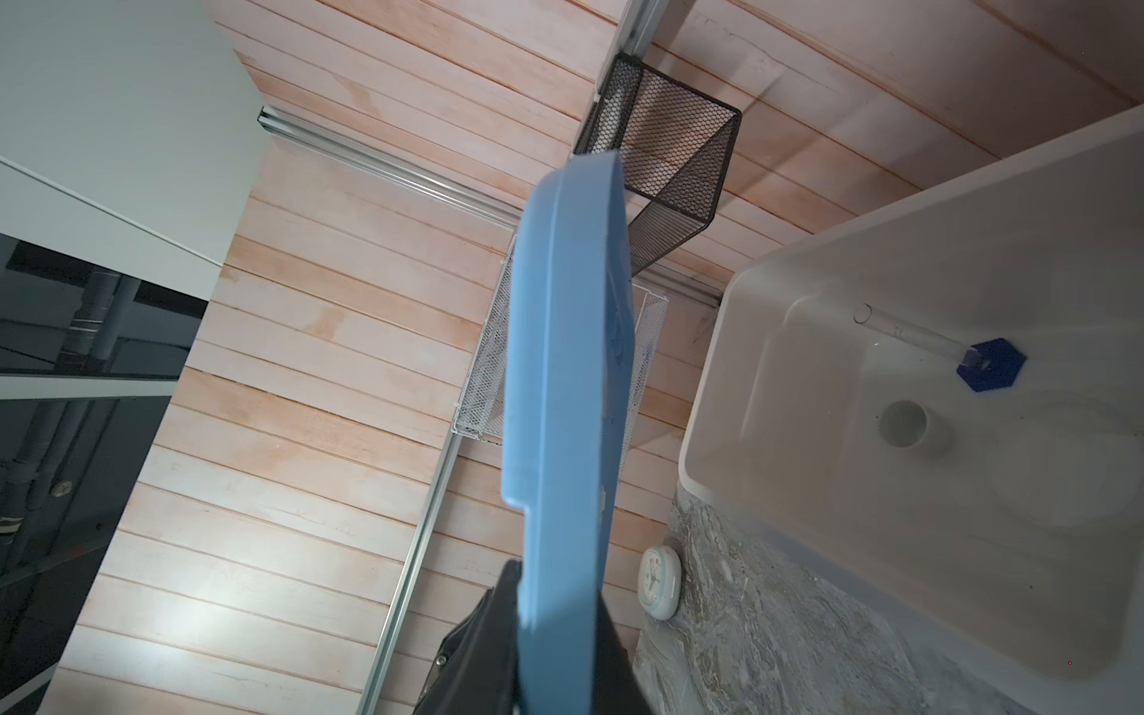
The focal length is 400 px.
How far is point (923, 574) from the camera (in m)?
0.338
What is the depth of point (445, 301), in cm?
79.0
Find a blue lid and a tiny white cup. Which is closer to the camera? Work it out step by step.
Blue lid: pixel (569, 301), depth ≈ 6.8 cm
Tiny white cup: pixel (911, 428), depth ≈ 34.9 cm
Compare the depths: 6.8 < 34.9
Closer: blue lid
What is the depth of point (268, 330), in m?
0.740
